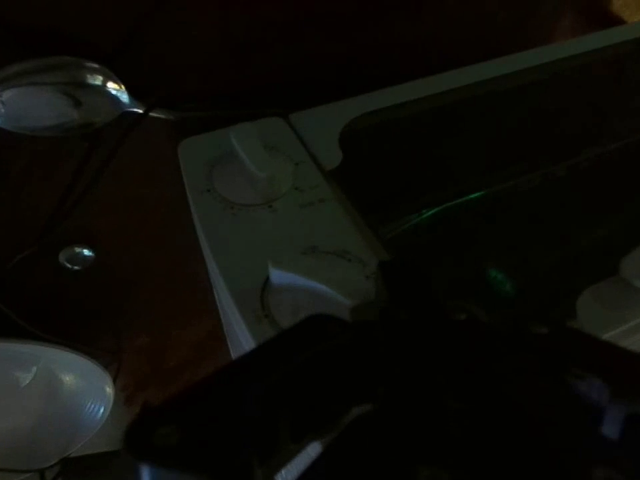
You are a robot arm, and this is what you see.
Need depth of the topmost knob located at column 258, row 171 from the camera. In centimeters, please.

22.4

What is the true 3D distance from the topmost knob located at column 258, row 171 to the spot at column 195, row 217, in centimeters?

3.6

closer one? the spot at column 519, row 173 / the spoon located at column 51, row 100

spoon located at column 51, row 100

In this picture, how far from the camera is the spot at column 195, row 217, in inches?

8.7

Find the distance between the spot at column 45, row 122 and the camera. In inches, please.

8.6

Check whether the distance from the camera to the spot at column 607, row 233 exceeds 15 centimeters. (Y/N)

Y

